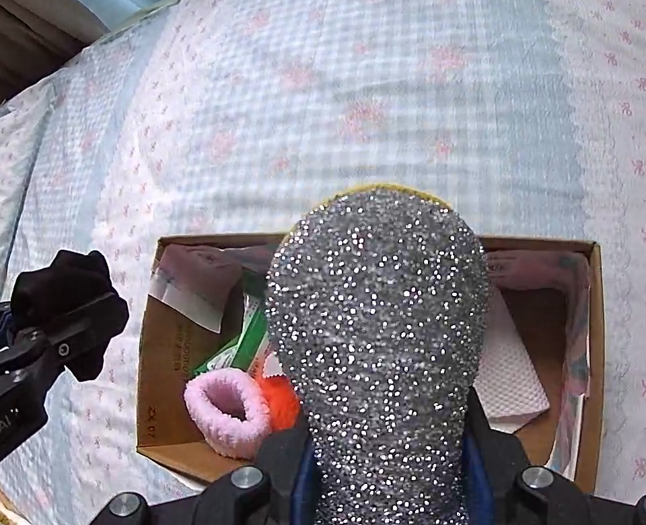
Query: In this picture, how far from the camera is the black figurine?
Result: I don't see a black figurine.
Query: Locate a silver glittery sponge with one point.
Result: (379,346)
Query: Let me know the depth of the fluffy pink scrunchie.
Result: 29.5 cm.
